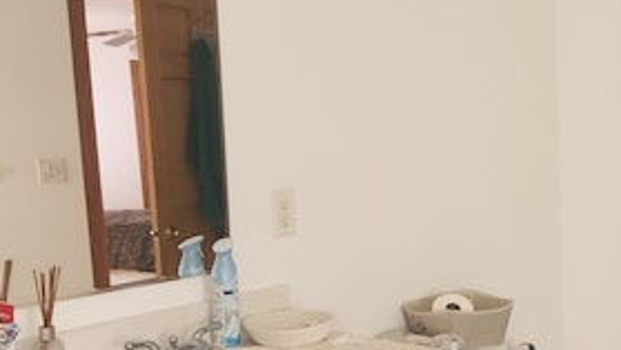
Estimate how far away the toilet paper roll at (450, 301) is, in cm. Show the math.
Endpoints: (431, 303), (474, 304)
Real size: about 11.6 cm
Size in pixels = sqrt((474 - 431)^2 + (304 - 303)^2) = 43 px
Focal length: about 930 px
Depth = focal length * real size / size in pixels = 930 * 11.6 / 43 = 250.9 cm
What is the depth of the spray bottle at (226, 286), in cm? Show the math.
Endpoints: (221, 238), (229, 348)
Real size: about 24.1 cm
Size in pixels = sqrt((229 - 221)^2 + (348 - 238)^2) = 110 px
Depth = focal length * real size / size in pixels = 930 * 24.1 / 110 = 203.8 cm
